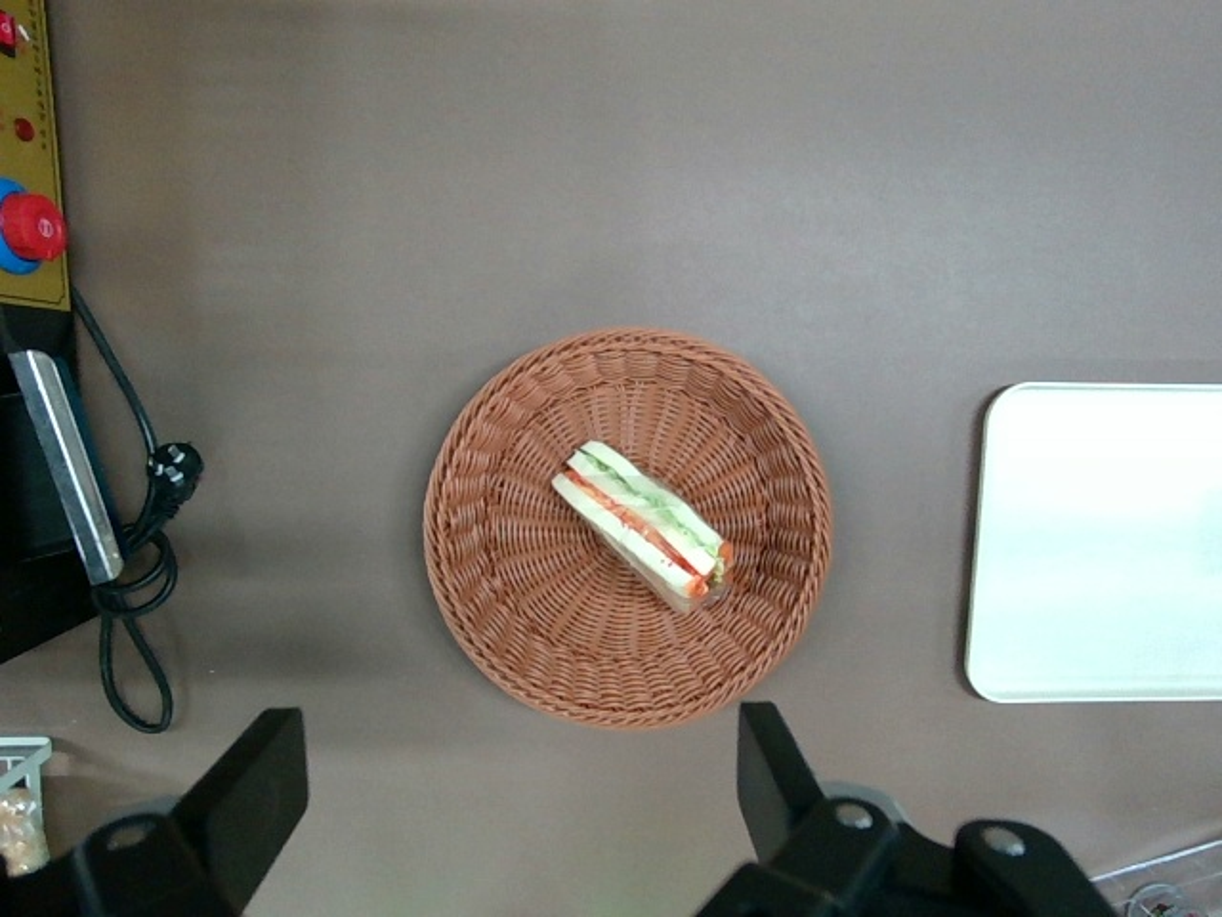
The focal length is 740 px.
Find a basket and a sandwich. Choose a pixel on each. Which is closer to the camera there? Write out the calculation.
Basket: pixel (508, 574), depth ≈ 57.5 cm
Sandwich: pixel (644, 522), depth ≈ 49.5 cm
Compare the depths: 49.5 < 57.5
Closer: sandwich
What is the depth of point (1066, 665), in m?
0.616
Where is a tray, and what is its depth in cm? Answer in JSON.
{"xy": [1096, 554], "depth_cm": 60.6}
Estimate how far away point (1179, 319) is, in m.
0.587
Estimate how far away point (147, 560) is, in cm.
56.9
